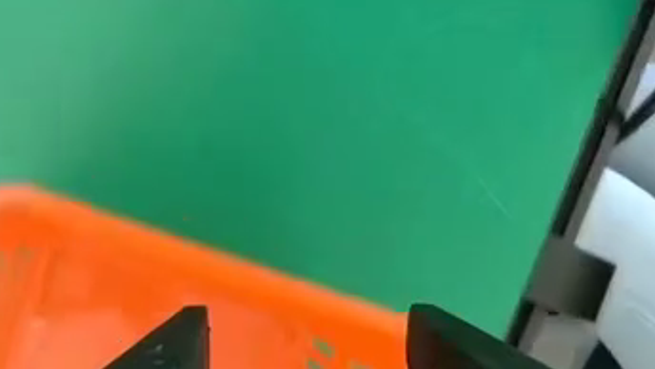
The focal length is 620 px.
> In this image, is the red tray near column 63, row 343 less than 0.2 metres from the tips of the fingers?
Yes.
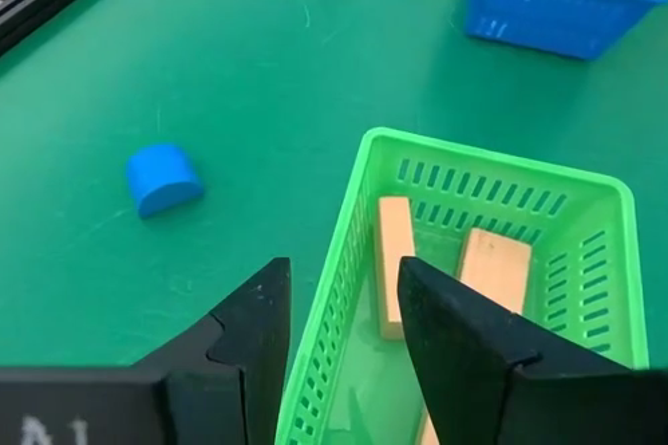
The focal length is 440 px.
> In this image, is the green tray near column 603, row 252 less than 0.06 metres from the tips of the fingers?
No.
